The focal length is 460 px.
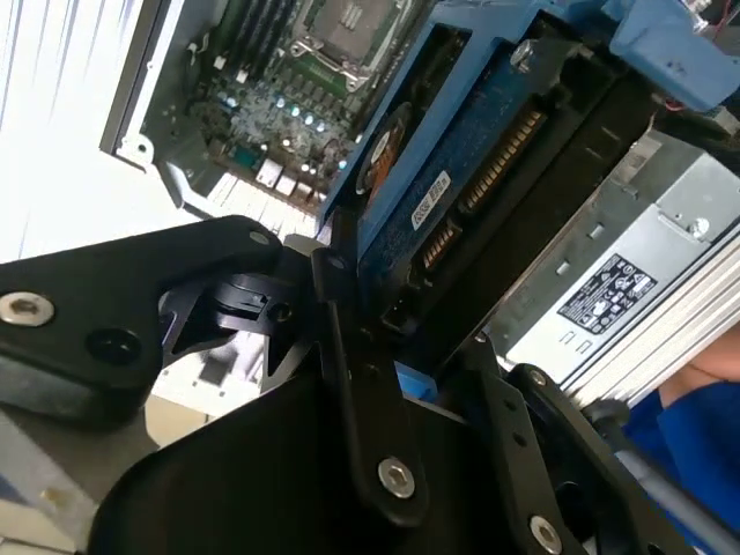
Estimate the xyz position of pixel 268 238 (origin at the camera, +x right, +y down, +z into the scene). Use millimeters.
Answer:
(-24, -10, 105)

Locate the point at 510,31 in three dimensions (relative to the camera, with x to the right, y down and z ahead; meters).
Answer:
(0.031, -0.055, 0.100)

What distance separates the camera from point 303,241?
0.12m

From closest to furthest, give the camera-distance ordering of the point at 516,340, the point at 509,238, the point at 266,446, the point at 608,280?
1. the point at 266,446
2. the point at 509,238
3. the point at 608,280
4. the point at 516,340

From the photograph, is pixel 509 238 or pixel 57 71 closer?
pixel 509 238

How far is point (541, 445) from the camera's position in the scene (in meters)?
0.10

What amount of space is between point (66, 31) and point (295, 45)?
0.678ft

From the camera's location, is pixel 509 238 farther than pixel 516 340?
No

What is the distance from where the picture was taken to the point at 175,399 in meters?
0.64

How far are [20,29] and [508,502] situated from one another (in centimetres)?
53.4

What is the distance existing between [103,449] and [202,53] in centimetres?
40.0

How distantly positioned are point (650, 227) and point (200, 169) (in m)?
0.34

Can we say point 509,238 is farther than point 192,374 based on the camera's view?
No

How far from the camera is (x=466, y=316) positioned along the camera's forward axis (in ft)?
0.34

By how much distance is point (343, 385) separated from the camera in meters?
0.07

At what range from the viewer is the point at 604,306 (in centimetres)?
36.9

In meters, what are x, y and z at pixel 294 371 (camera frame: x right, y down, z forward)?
(-0.016, 0.019, 0.095)

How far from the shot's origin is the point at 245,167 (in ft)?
1.42

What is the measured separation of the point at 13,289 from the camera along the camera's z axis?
63 millimetres

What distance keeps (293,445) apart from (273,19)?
1.326ft

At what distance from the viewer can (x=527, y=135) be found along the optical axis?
8.7 cm

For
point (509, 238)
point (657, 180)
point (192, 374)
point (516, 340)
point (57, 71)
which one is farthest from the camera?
point (192, 374)

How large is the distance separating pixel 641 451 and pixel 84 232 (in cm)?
76.9
